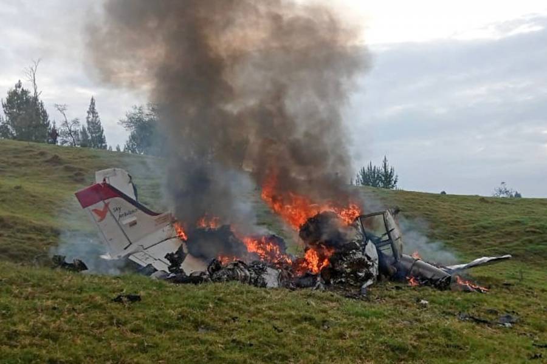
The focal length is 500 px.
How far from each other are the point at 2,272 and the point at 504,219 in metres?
34.1

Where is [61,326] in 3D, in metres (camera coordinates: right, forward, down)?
(-4.07, 9.56, 2.78)

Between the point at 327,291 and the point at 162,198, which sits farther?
the point at 162,198

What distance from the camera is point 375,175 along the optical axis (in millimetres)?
69438

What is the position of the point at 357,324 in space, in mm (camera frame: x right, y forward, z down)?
(1963, 11594, 3324)

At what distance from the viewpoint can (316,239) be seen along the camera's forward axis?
1853cm

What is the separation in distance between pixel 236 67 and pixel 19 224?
13.0 metres

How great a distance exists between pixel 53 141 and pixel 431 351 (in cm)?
7710

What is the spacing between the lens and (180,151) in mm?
20562

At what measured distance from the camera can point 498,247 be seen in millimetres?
30500

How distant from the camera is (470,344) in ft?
36.3

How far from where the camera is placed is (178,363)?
348 inches

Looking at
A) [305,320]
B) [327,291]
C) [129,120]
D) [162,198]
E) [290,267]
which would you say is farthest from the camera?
[129,120]

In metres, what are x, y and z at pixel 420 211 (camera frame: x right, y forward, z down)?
(11.79, 39.94, 2.37)

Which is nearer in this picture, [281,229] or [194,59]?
[194,59]

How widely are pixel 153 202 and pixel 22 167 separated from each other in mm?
18610

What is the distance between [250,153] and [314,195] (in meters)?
3.25

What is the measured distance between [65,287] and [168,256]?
617 cm

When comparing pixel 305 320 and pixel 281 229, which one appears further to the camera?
pixel 281 229

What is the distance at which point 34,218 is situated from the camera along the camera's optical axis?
87.0 feet

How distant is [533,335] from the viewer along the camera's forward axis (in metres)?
12.8

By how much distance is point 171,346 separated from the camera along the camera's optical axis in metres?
9.41

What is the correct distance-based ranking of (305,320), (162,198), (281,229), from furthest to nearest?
(281,229)
(162,198)
(305,320)
